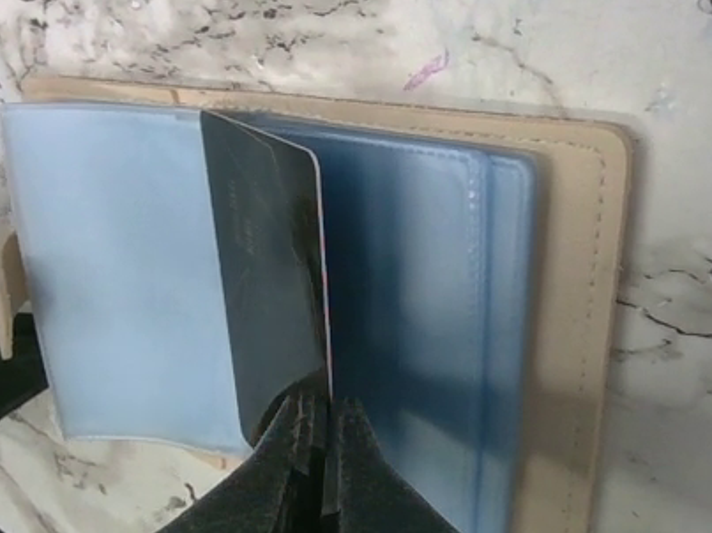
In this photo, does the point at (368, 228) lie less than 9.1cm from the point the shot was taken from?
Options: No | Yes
No
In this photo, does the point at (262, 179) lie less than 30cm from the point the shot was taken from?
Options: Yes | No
Yes
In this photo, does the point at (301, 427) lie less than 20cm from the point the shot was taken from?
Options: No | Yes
Yes
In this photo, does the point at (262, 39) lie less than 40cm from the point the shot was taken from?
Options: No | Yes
Yes
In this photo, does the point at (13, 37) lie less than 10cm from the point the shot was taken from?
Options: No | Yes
No
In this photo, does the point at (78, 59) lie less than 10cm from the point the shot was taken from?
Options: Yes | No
No
